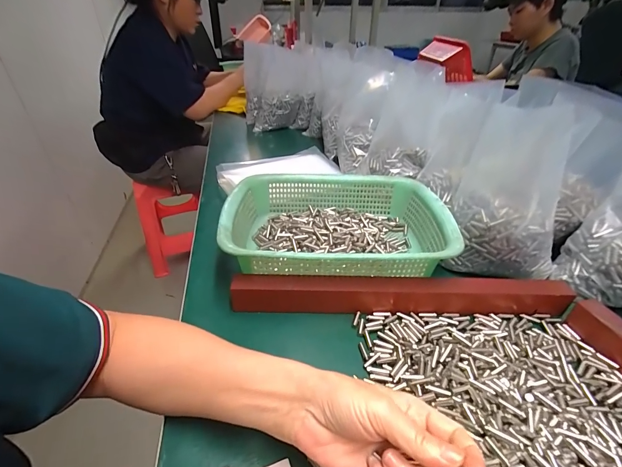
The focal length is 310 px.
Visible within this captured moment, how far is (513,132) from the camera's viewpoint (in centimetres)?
39.8

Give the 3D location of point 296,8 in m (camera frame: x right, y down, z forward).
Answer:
(-0.071, -1.122, 1.565)

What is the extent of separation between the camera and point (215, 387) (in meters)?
0.240

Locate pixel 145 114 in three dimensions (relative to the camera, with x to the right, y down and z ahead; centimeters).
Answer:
(-54.7, -39.5, 103.8)

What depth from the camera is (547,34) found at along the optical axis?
1178 millimetres

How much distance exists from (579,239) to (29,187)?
5.383 feet

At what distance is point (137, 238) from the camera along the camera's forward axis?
160.9 centimetres

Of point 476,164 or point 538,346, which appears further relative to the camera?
point 476,164

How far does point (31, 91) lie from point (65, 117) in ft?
0.344

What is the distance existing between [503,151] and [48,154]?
4.607ft

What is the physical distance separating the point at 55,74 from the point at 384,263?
118.7 cm

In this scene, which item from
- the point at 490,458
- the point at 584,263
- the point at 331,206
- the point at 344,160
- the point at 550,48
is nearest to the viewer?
the point at 490,458

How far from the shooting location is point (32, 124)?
1.058m

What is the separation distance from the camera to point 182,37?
1002 mm

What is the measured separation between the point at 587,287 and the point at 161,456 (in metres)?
0.497

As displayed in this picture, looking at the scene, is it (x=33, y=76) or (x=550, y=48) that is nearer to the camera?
(x=33, y=76)

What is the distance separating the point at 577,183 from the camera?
1.523ft

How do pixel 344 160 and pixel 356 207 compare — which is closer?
pixel 356 207

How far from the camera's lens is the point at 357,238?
439 mm

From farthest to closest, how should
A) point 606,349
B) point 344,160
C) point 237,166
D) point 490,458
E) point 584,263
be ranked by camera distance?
point 344,160
point 237,166
point 584,263
point 606,349
point 490,458

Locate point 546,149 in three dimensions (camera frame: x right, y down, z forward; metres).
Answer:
(0.297, -0.106, 0.396)

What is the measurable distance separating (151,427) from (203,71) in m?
1.244

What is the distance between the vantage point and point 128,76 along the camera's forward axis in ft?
3.142
